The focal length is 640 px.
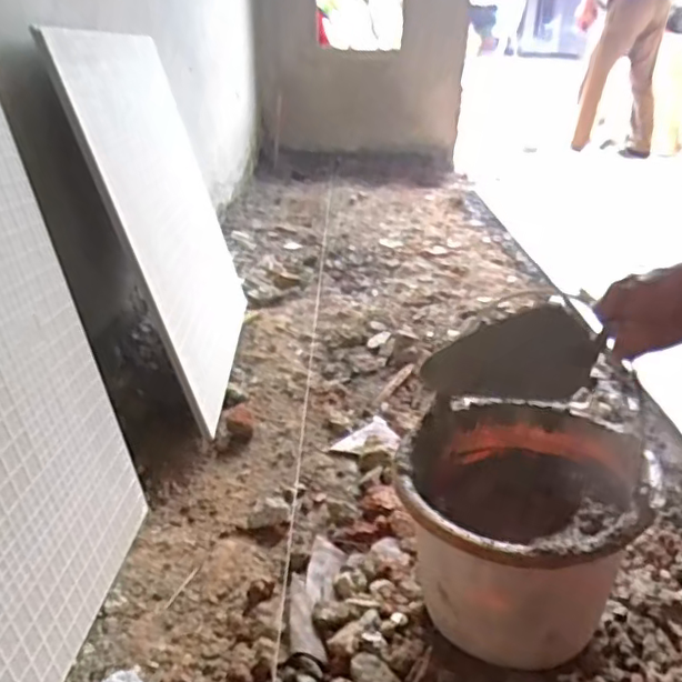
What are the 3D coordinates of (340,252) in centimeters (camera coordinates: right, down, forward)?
(-0.2, -26.2, 191.1)

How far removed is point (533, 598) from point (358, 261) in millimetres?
1353

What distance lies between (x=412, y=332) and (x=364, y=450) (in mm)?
465

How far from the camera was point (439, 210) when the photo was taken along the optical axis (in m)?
2.501

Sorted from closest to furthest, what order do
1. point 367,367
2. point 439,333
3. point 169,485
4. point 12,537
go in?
1. point 12,537
2. point 169,485
3. point 367,367
4. point 439,333

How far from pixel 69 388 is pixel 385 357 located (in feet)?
2.346

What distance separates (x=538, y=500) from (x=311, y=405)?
503 mm

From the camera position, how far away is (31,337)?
67.1 cm

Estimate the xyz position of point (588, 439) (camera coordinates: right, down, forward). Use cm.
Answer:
(29.3, 11.6, 76.3)

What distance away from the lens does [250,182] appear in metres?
2.728

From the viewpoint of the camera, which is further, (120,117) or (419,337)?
(419,337)

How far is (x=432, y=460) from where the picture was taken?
71.4 cm

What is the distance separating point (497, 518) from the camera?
0.738 meters

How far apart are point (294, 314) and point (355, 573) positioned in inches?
32.74

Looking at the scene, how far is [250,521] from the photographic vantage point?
0.866 m

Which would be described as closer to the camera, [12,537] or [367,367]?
[12,537]

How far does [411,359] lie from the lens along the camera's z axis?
4.342 feet

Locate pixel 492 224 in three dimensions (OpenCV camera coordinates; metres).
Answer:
(0.527, -0.404, 2.242)

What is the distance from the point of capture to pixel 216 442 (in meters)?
1.046

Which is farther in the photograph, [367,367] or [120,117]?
[367,367]

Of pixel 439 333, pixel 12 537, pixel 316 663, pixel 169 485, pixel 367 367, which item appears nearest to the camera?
pixel 12 537

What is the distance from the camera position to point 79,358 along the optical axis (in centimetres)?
75.6

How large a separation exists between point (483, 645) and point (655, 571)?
0.954 ft
